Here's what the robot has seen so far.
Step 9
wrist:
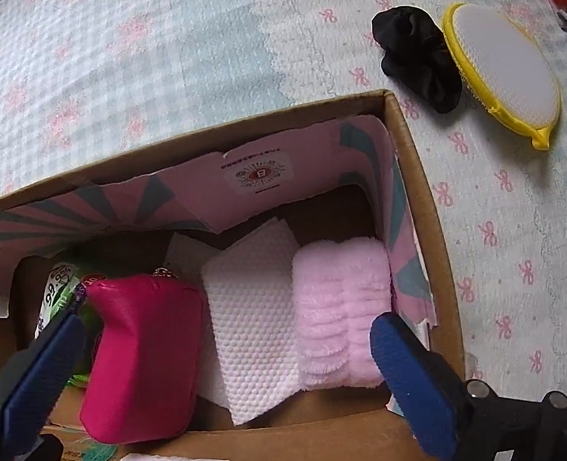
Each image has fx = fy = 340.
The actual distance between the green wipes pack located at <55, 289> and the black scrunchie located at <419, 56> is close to 28.0 cm.
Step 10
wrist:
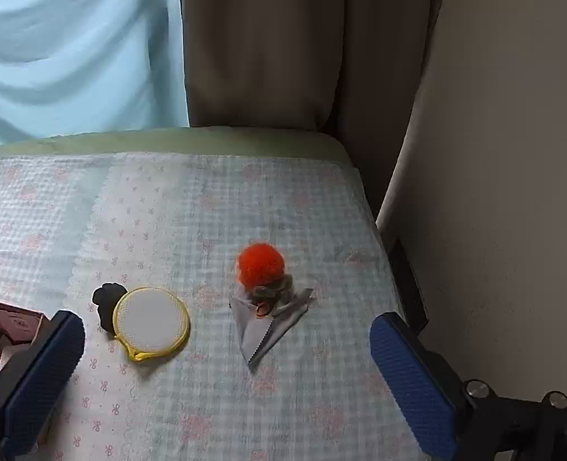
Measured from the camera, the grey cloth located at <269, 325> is 47.4 cm away.
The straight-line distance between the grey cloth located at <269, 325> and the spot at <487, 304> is 37.9 cm.
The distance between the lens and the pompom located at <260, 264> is 49.2 cm.
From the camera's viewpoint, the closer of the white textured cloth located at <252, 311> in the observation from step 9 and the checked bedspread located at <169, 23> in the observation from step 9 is the white textured cloth.
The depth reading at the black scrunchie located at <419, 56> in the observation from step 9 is 18.5 cm.
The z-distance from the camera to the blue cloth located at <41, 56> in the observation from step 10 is 77.0 cm.
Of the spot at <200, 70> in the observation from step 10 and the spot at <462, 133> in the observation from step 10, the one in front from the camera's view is the spot at <462, 133> in the observation from step 10.
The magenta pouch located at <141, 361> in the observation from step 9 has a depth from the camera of 15.4 cm.
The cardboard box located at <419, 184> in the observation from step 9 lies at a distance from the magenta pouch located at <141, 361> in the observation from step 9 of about 15.0 cm.
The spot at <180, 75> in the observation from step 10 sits 93.3 cm from the camera.
